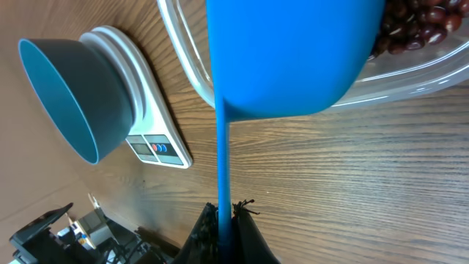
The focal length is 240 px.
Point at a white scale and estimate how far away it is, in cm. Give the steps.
Pixel: (155, 142)
Edge pixels: (102, 26), (167, 166)
Size in the image = sqrt((167 - 102)**2 + (166 - 26)**2) = 154 px
Real size ~ 21.7 cm
Distance = focal length * real size / size in the image = 240 * 21.7 / 154 = 33.8 cm
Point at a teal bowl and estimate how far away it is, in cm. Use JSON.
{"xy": [77, 83], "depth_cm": 24.5}
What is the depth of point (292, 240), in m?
0.291
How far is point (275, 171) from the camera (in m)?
0.257
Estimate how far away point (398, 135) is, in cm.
16.5
